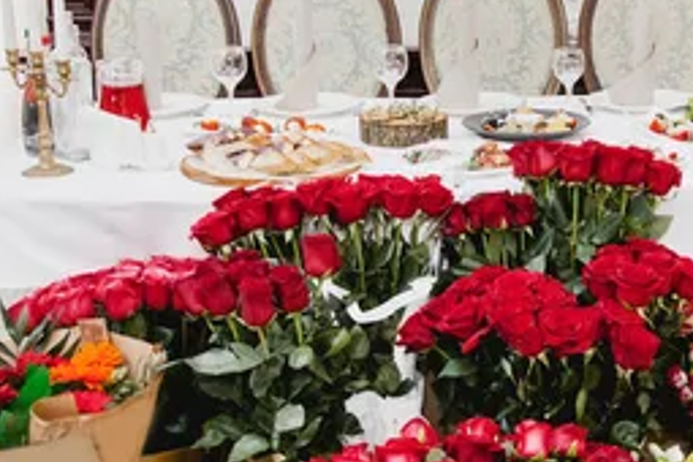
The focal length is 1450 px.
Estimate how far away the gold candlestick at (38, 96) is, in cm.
249.4
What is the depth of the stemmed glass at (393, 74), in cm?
287.3
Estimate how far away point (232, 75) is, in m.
2.895
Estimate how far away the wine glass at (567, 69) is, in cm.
291.8
